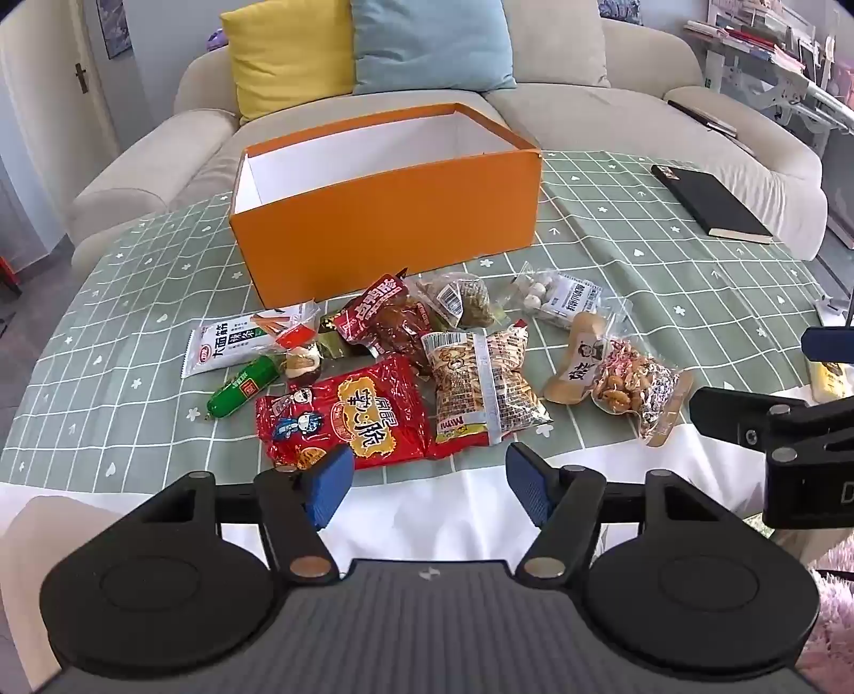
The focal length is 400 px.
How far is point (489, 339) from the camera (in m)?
0.27
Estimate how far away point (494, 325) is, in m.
0.34
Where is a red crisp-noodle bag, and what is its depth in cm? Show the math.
Position in the image: (372, 408)
Edges: (267, 452), (422, 402)
Size in the image = sqrt((422 - 267)^2 + (452 - 402)^2) = 163 px
Physical size ≈ 11.3 cm
Depth = focal length * physical size / size in the image = 400 * 11.3 / 163 = 27.7 cm
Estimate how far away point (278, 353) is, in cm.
27.9
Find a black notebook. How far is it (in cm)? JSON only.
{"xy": [721, 215], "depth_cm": 44.4}
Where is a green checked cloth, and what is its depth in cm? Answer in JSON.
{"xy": [108, 415], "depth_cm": 30.0}
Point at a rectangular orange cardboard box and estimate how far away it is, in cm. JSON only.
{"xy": [345, 203], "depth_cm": 30.7}
